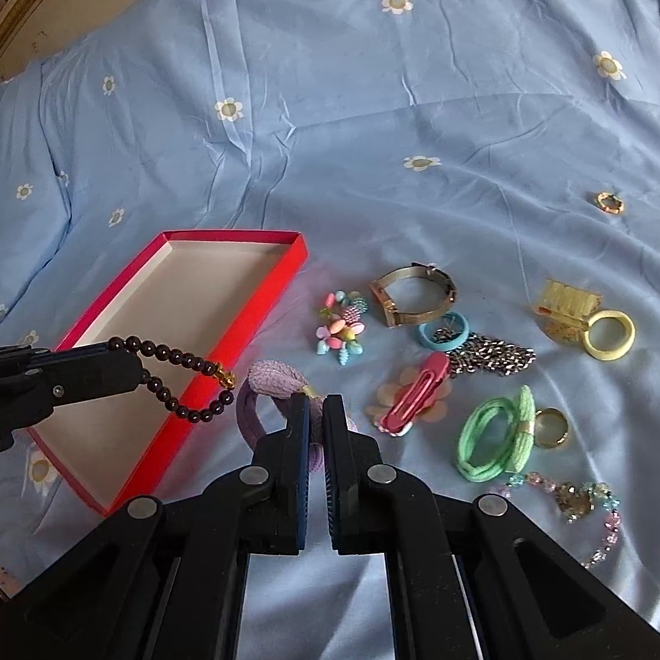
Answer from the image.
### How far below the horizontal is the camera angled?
Approximately 46°.

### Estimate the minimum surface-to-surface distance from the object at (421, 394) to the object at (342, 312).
Approximately 4.6 centimeters.

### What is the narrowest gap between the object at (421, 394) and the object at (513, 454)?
Approximately 3.0 centimeters.

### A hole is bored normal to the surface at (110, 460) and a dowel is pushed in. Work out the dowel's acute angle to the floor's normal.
Approximately 3°.

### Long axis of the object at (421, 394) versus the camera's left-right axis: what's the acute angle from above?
Approximately 46°.

